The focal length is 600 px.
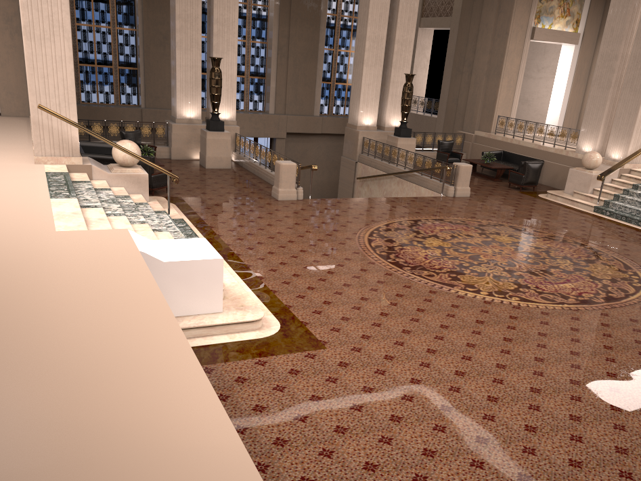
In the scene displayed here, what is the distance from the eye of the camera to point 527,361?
21.9 feet

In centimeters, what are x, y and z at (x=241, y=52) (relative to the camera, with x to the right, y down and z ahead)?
(-314, -747, 2487)

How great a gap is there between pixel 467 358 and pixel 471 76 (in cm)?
1713

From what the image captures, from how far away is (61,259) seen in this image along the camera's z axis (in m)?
5.87

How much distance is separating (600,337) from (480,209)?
7.03 metres

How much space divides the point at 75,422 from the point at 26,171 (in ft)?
24.2

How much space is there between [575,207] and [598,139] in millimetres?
2682

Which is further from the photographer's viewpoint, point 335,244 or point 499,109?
point 499,109

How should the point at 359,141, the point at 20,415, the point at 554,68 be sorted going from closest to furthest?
the point at 20,415 → the point at 359,141 → the point at 554,68

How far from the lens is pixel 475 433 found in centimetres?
521

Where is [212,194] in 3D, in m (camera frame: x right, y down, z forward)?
(-2.39, -1.00, 13.44)

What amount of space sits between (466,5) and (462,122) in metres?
4.03

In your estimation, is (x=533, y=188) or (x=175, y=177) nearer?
(x=175, y=177)

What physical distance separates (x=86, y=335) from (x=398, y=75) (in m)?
17.1

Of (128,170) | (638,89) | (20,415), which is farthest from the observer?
(638,89)

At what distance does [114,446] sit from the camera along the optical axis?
10.3 ft

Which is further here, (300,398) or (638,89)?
(638,89)

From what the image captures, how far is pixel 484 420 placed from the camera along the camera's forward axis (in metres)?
5.42

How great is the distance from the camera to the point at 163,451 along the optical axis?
123 inches

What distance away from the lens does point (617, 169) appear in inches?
594

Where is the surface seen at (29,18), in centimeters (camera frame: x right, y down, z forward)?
(-447, -338, 962)

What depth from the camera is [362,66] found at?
63.2 ft

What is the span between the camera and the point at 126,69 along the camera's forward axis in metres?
23.3
